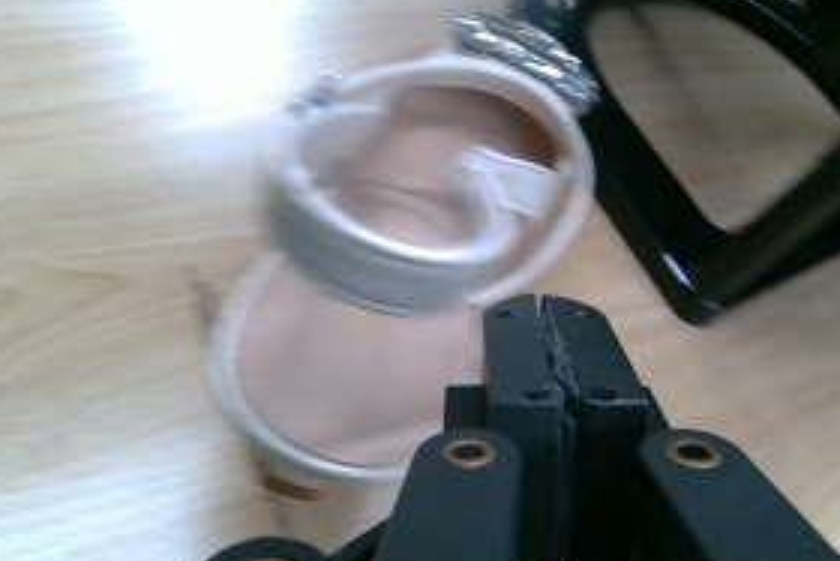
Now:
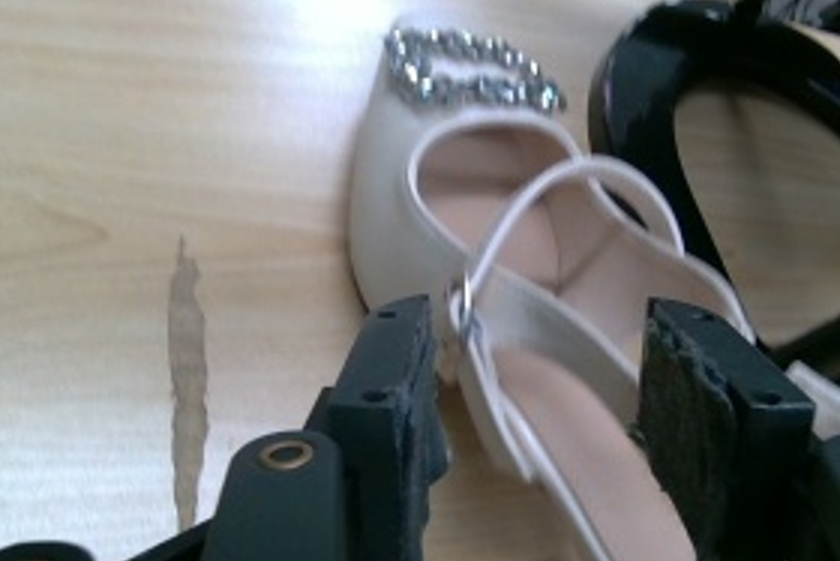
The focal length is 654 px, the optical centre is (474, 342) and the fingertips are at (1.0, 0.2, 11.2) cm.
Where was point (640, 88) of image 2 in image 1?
[553, 18]
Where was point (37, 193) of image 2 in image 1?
[45, 258]
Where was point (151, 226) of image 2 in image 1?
[159, 262]
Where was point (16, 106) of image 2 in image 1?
out of view
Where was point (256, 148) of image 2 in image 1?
[228, 165]
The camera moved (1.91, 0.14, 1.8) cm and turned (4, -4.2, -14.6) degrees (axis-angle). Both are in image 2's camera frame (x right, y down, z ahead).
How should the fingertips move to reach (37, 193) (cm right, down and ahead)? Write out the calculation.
Same point in image 1: (45, 258)
Lens distortion: small
With the camera's turn undone = (45, 258) rotated by (-4, 4.2, 14.6) degrees = (141, 212)
Disparity in x = 141 - 37 = 104 px
Pixels from centre = 141 - 474 = -333 px
Depth = (focal length · move right - pixels from centre · move ahead) / disparity = (654 · 1.91 - (-333) · 1.8) / 104 = (1249.14 - (-599.4)) / 104 = 1848.54 / 104 = 17.8 cm
Right of the camera = (x - centre x) · depth / focal length = (37 - 474) · 17.8 / 654 = -11.9 cm
Down from the camera = (y - centre y) · depth / focal length = (193 - 342) · 17.8 / 654 = -4.1 cm
From the fingertips = (right, down, depth) - fingertips = (-11.9, -4.1, 17.8) - (1.0, 0.2, 11.2) = (-12.9, -4.3, 6.6) cm
Would closing now pinch that exact spot? no
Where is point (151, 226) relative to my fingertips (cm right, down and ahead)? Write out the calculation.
Same point in image 1: (159, 262)
Lens distortion: small
With the camera's turn undone = (159, 262) rotated by (-4, 4.2, 14.6) degrees = (242, 242)
Disparity in x = 242 - 151 = 91 px
Pixels from centre = 242 - 474 = -232 px
Depth = (focal length · move right - pixels from centre · move ahead) / disparity = (654 · 1.91 - (-232) · 1.8) / 91 = (1249.14 - (-417.6)) / 91 = 1666.74 / 91 = 18.3 cm
Right of the camera = (x - centre x) · depth / focal length = (151 - 474) · 18.3 / 654 = -9.0 cm
Down from the camera = (y - centre y) · depth / focal length = (226 - 342) · 18.3 / 654 = -3.2 cm
From the fingertips = (right, down, depth) - fingertips = (-9.0, -3.2, 18.3) - (1.0, 0.2, 11.2) = (-10.0, -3.4, 7.1) cm
Would closing now pinch that exact spot? no
